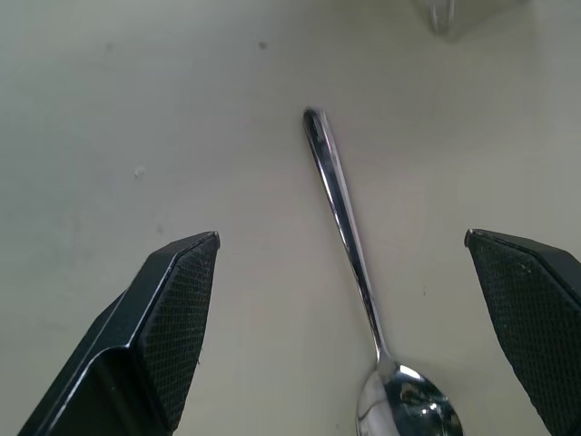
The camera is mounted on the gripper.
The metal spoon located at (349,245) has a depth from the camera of 6.4 inches.
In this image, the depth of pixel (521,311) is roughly 3.1 inches.
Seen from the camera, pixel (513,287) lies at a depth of 3.2 inches.
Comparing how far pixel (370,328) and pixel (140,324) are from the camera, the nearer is pixel (140,324).
